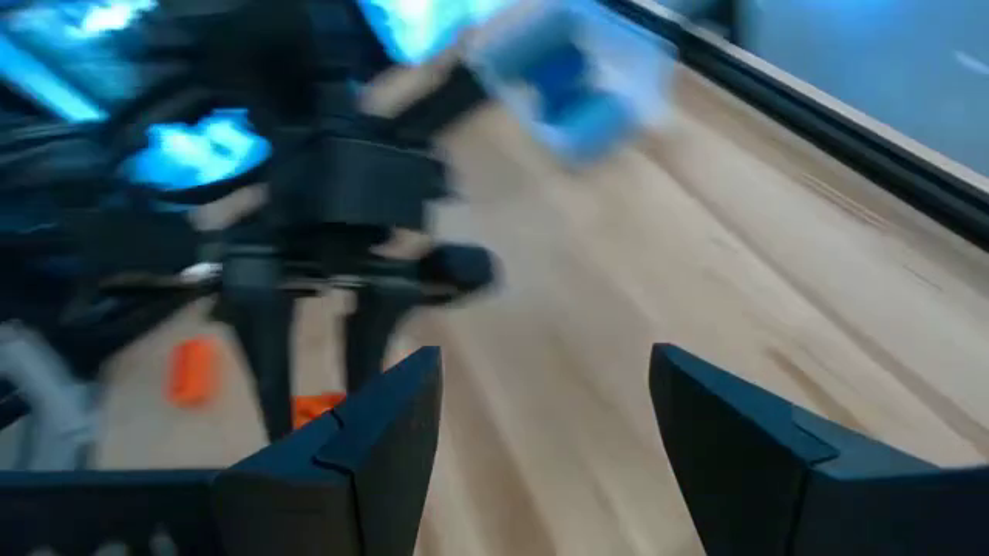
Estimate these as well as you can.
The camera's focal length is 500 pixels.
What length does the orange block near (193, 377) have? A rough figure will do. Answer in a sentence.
I make the orange block near (193, 377) about 70 mm.

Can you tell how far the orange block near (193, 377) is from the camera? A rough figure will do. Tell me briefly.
Depth: 495 mm.

